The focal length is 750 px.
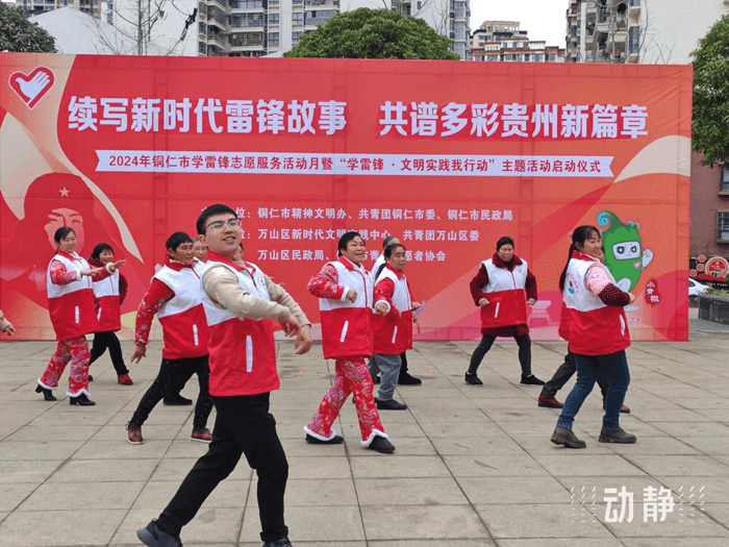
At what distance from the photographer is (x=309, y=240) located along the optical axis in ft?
37.5

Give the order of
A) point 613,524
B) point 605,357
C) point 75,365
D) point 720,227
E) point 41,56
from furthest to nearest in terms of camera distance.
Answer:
point 720,227, point 41,56, point 75,365, point 605,357, point 613,524

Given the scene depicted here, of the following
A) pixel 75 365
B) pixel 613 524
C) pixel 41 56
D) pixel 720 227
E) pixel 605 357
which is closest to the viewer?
pixel 613 524

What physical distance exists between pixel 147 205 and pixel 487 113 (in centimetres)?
537

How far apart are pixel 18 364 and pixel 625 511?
7858mm

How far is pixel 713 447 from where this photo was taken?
558cm

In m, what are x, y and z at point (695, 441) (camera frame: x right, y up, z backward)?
(2.55, -1.29, -5.77)

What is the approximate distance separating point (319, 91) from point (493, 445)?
7270 mm

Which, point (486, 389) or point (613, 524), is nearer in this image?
point (613, 524)

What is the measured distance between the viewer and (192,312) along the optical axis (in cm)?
588

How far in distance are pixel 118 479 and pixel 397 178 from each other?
7.54 m

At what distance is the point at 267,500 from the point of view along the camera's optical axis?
134 inches

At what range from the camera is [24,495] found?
4.39 meters

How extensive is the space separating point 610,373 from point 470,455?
3.96ft

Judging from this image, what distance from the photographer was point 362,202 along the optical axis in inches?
451

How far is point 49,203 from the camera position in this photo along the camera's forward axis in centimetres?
1116

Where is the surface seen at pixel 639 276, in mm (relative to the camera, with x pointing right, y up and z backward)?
(4267, -48, -11617)

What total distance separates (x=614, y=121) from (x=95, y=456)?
30.4ft

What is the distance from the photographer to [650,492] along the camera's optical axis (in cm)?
448

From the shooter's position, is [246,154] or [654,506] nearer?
[654,506]

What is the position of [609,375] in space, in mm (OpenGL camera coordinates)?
(1801, -750, -5508)

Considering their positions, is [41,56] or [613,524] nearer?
[613,524]

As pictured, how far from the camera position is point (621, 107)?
11578 mm
